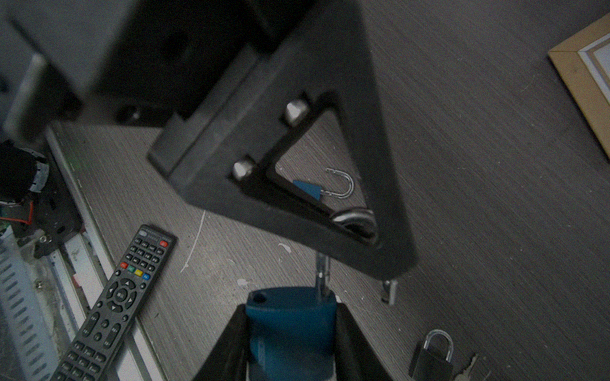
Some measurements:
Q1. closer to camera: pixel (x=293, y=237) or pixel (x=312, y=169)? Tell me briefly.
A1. Pixel (x=293, y=237) is the nearer one.

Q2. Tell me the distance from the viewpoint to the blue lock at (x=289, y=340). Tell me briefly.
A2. Depth: 83 millimeters.

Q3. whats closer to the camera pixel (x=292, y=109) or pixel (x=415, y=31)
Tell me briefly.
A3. That would be pixel (x=292, y=109).

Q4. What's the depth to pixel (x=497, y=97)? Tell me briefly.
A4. 263 millimeters from the camera.

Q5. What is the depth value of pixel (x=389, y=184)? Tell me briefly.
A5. Pixel (x=389, y=184) sits about 65 millimeters away.

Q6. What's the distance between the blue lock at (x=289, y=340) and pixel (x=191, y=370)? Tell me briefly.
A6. My estimate is 218 millimeters.

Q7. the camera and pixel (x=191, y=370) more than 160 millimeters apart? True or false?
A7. true

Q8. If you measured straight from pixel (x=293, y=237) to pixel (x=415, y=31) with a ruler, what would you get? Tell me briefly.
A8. 353 millimeters or so.

